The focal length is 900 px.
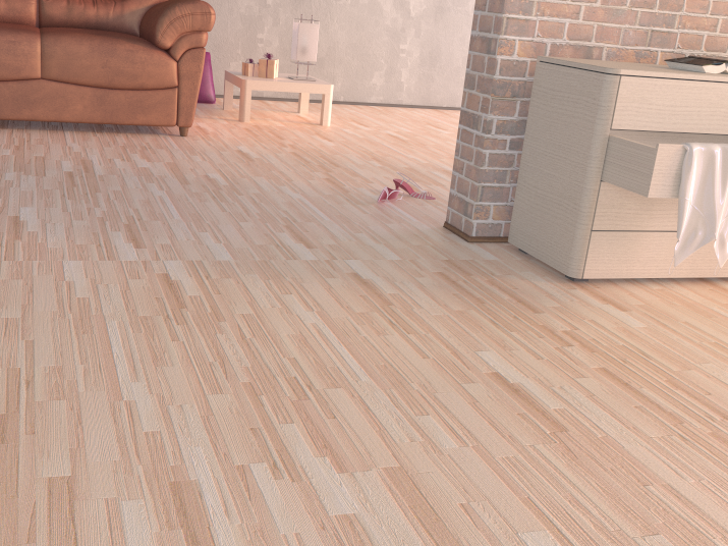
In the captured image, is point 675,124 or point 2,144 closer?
point 675,124

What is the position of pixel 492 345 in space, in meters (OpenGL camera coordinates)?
(0.30, -0.17, -2.11)

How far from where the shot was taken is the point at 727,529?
1.43 metres

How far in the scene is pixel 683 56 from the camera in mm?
3082

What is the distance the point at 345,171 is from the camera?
13.2 feet

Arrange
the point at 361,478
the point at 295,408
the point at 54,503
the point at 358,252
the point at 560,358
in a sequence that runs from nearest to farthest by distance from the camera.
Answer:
the point at 54,503, the point at 361,478, the point at 295,408, the point at 560,358, the point at 358,252

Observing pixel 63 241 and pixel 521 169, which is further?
pixel 521 169

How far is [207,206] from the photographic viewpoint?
3153 mm

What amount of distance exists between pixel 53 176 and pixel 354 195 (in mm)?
1152

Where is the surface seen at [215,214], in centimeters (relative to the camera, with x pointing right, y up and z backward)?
(-50, 20, -305)

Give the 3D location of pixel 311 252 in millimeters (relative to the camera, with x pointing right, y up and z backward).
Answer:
(-160, 62, -2722)

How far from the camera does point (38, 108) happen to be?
4229mm

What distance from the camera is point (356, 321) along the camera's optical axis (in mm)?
2173

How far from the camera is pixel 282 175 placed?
381cm

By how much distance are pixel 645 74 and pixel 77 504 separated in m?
1.92

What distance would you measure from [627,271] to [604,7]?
2.83 feet

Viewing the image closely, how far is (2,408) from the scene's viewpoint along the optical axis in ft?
5.09

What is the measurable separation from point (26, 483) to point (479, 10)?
2.19 m

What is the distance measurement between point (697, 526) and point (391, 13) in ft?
18.1

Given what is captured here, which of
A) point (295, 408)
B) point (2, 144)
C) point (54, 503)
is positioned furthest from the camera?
point (2, 144)

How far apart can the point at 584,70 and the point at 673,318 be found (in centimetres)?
73

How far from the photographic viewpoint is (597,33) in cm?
295

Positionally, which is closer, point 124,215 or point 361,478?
point 361,478
